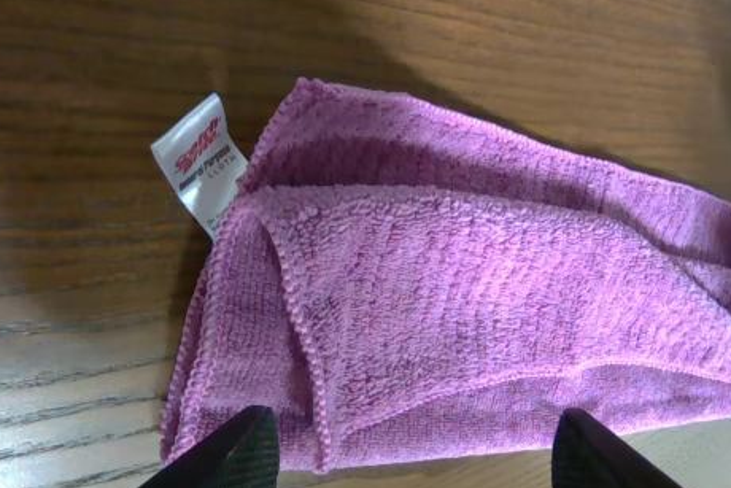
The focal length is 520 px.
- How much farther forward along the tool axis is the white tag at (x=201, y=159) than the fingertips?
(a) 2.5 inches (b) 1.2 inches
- (a) 2.5 inches
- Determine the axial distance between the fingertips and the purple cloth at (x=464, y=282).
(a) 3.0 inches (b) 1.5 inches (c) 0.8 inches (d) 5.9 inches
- (a) 3.0 inches
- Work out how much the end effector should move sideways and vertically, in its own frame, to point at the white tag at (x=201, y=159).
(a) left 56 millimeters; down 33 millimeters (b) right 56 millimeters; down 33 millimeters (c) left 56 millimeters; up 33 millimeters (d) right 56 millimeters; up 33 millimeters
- (c) left 56 millimeters; up 33 millimeters
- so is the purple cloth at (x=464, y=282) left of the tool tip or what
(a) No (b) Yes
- (a) No
